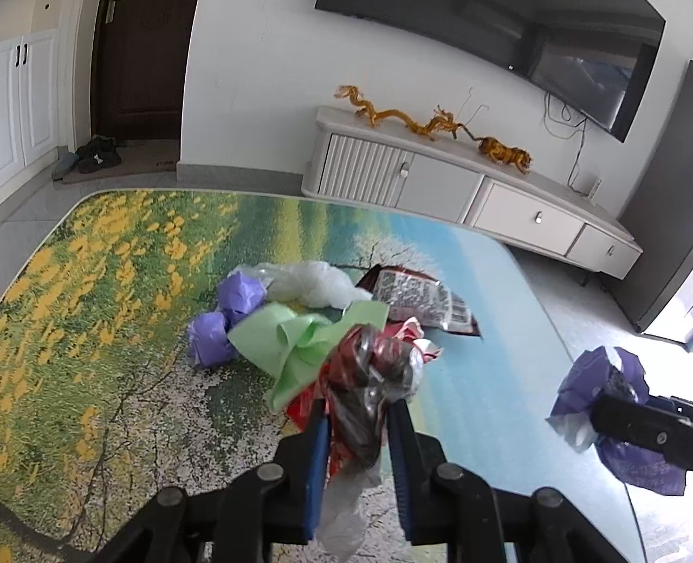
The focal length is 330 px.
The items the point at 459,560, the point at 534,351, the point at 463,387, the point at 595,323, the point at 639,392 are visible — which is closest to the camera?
the point at 459,560

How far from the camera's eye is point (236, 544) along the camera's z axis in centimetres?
4.7

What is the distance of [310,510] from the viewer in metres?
0.07

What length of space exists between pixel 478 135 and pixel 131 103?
2.05m

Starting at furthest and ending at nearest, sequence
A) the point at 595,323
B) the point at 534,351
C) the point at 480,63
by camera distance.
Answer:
the point at 595,323 → the point at 480,63 → the point at 534,351

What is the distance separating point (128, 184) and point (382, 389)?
167.4cm

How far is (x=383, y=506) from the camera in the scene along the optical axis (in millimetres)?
155

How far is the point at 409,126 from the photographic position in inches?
47.14

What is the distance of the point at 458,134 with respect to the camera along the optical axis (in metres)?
1.26

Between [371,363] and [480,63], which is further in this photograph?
[480,63]

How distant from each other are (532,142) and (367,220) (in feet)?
4.59

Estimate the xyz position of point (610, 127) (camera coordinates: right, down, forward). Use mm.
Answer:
(1302, -839, 1147)

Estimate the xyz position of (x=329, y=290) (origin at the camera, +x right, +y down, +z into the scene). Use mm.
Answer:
(-13, 7, 243)

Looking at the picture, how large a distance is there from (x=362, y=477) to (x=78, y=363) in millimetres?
210

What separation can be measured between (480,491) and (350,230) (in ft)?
1.07

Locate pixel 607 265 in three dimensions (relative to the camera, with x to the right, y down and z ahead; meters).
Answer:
(1.416, -0.137, 1.409)

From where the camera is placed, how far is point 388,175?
114.2 centimetres

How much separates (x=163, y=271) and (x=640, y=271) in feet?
7.13

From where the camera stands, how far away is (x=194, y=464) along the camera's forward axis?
15.2cm

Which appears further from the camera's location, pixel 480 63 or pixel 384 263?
pixel 480 63

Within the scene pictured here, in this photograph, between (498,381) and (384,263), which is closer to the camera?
(498,381)

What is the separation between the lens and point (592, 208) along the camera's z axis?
1349 mm

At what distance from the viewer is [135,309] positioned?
0.22 metres
